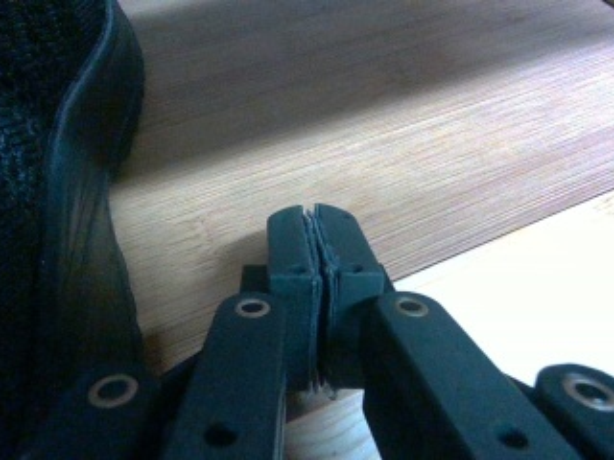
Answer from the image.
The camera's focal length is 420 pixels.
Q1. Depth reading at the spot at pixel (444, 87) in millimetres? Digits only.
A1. 158

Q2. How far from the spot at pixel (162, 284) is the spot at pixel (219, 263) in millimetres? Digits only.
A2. 17

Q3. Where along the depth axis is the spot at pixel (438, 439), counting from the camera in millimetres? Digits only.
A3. 51

